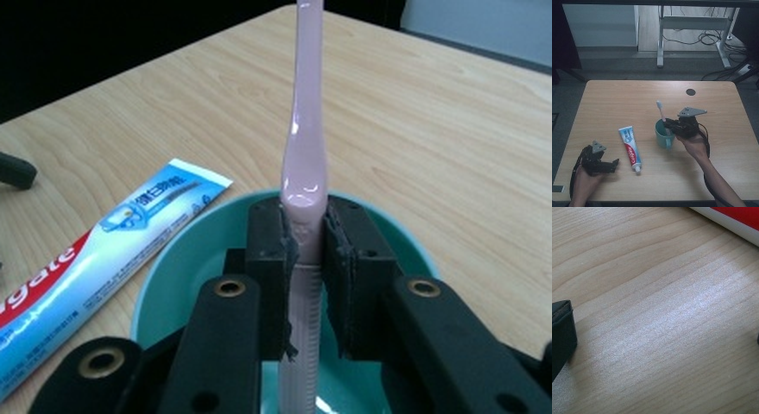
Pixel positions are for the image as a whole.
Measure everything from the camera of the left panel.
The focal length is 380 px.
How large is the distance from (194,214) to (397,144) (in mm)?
169

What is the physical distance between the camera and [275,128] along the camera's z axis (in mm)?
333

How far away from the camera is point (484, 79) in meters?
0.35

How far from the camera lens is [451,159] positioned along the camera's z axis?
28.3cm

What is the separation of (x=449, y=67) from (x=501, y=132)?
4.30 inches

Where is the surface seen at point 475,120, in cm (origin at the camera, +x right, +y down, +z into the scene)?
(16.6, -7.3, 31.4)

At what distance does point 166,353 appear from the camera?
0.212ft

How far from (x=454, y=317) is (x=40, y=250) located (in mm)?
279

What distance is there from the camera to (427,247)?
0.759 ft

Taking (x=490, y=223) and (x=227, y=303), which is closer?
(x=227, y=303)

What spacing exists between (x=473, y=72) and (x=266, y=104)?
0.20 meters

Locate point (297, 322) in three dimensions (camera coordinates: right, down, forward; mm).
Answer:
(5, 29, 95)

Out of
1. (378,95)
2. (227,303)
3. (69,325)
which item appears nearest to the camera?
(227,303)

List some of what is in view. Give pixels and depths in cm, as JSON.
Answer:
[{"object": "pink toothbrush", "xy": [307, 130], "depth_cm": 8.7}, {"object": "teal cup", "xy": [165, 285], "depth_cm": 11.9}]

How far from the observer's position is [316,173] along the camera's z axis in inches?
3.38

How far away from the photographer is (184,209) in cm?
25.1

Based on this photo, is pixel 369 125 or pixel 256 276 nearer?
pixel 256 276

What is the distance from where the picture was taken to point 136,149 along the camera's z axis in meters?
0.33
